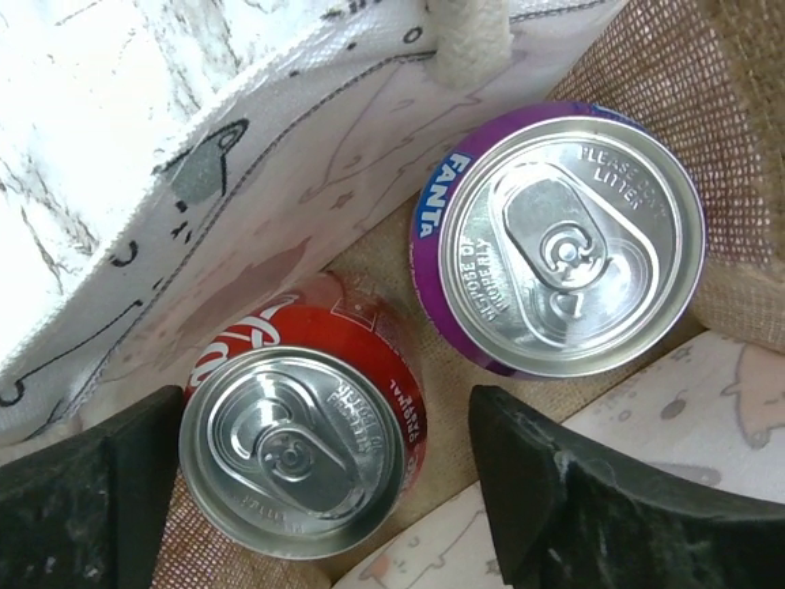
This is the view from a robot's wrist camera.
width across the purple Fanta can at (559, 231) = 0.058 metres.
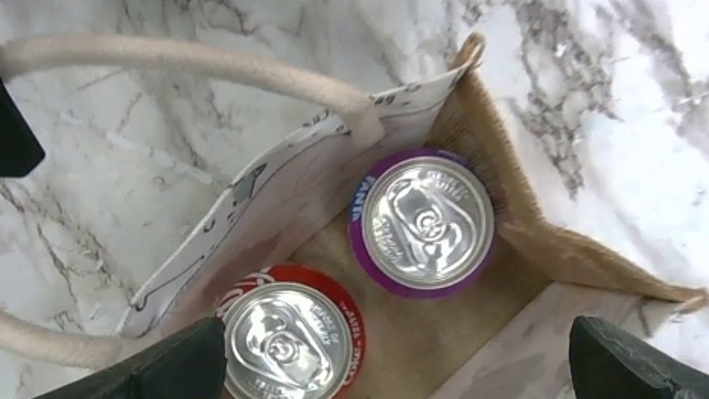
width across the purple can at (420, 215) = 0.058 metres.
